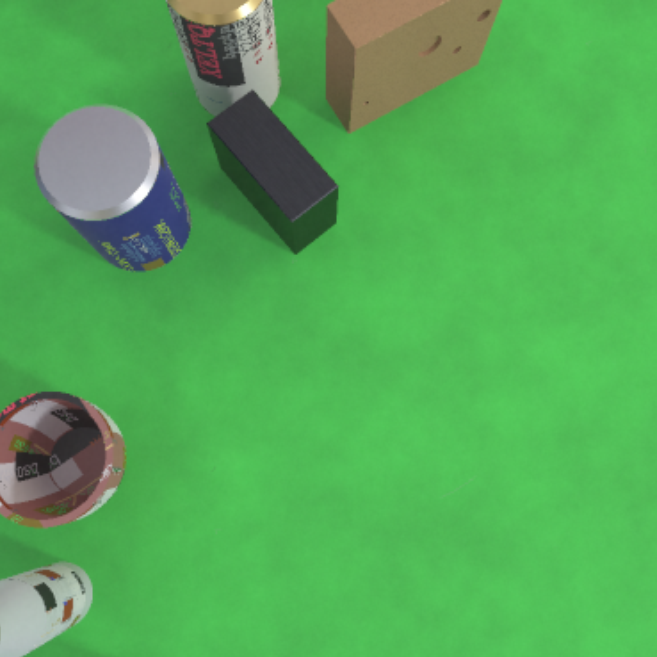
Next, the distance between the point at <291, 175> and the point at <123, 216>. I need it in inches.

about 4.4 inches

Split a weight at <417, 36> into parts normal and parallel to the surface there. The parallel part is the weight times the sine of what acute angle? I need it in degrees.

about 88°

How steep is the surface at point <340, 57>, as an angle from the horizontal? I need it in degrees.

about 90°

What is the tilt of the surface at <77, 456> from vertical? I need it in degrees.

about 90°

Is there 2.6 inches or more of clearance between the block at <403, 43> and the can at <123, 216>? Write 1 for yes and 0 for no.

1

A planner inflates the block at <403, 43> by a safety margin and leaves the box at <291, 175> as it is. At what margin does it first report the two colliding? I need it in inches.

about 2.1 inches

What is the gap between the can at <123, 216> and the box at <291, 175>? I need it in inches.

about 1.4 inches

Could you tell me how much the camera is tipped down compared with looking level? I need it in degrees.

about 78°

